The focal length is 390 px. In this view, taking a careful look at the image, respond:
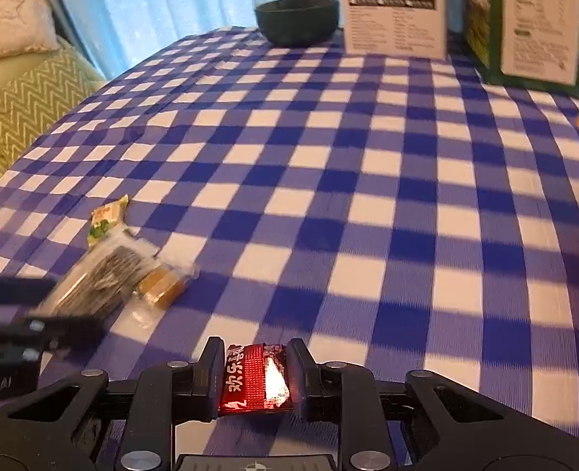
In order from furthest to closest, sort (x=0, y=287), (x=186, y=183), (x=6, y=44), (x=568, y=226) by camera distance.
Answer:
(x=6, y=44)
(x=186, y=183)
(x=568, y=226)
(x=0, y=287)

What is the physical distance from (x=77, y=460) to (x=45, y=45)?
141.9cm

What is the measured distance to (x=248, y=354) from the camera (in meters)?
0.130

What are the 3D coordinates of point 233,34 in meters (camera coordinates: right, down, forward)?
(-0.095, -0.367, 0.644)

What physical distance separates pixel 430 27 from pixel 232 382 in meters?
0.468

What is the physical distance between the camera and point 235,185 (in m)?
0.287

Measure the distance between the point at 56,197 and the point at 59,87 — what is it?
0.954 meters

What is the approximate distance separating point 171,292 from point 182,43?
1.999 feet

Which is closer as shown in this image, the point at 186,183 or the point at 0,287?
the point at 0,287

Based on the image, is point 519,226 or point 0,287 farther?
point 519,226

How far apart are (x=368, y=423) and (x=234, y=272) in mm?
165

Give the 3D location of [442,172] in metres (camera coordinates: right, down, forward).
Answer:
(0.111, -0.046, 0.267)

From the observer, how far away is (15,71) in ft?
3.158

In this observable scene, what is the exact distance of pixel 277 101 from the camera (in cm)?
37.9

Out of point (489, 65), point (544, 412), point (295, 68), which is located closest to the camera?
point (544, 412)

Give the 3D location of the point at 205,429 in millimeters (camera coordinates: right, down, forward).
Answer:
(-36, 87, 158)

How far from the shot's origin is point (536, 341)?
0.542 ft

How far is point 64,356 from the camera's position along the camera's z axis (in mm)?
193

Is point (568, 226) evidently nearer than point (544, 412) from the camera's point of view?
No

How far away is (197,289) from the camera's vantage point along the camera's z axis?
219 mm

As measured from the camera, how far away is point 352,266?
0.712ft

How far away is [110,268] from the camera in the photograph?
21.0cm

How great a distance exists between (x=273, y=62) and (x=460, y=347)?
0.433 meters
